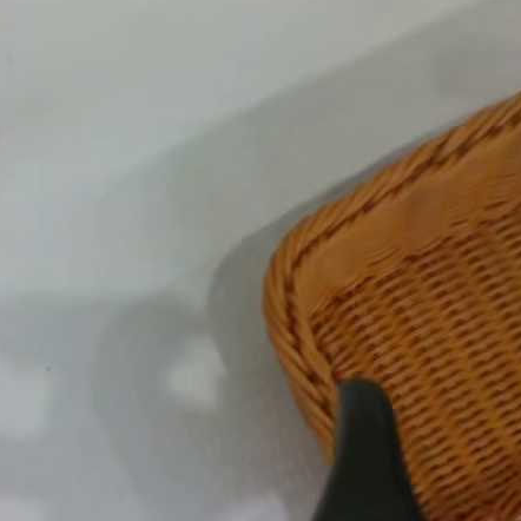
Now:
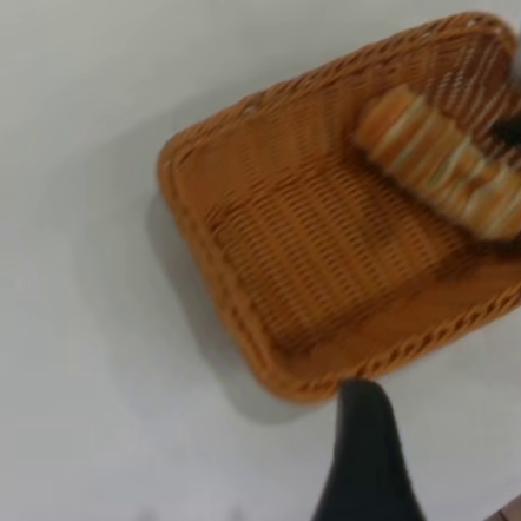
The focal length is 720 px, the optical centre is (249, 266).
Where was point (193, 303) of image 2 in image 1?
[281, 439]
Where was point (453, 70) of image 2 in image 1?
out of view
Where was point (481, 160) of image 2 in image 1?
out of view
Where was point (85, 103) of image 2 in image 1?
[112, 100]
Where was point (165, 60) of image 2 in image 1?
[238, 27]
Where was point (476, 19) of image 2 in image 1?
out of view
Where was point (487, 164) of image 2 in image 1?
out of view
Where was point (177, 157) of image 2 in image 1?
[296, 268]
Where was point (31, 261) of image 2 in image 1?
[31, 376]
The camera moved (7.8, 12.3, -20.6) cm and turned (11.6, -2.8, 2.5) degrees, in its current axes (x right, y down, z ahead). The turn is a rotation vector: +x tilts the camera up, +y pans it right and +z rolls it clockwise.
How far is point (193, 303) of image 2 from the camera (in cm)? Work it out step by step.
Match in image 1: (281, 439)
Lens distortion: small
With the camera's turn undone = (281, 439) rotated by (-11.6, 2.8, -2.5) degrees = (332, 602)
Parallax in y = 602 - 303 = 299 px
Pixels from centre = 602 - 266 = 336 px
Depth = (focal length × move down - pixels from centre × move ahead) / parallax = (720 × 12.3 - 336 × (-20.6)) / 299 = (8856 - (-6921.6)) / 299 = 15777.6 / 299 = 52.8 cm
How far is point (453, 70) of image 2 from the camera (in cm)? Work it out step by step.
Match in image 1: out of view, so can't triangulate
Depth by eye ≈ 56.2 cm
